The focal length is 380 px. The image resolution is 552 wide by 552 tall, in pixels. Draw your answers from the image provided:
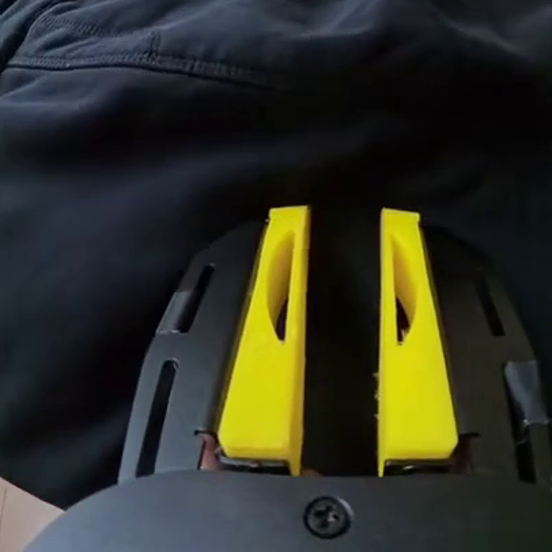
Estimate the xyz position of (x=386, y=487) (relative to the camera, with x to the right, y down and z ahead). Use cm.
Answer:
(1.5, 3.3, 5.3)

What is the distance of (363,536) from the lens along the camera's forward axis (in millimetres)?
48

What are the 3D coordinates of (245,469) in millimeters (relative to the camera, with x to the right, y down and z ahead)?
(-7, 36, 68)

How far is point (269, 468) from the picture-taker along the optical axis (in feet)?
0.222

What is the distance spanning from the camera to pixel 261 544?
0.049 metres

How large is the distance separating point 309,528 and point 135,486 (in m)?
0.028

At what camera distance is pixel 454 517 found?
0.047 metres

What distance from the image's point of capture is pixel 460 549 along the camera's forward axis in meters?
0.044

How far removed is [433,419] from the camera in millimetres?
67

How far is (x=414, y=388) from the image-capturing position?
0.073 metres

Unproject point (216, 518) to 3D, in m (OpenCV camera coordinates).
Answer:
(-0.010, 0.037, 0.053)

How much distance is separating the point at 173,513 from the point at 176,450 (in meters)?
0.016

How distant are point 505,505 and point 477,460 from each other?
1.3cm

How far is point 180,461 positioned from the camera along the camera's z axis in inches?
2.65

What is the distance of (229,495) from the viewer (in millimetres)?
55
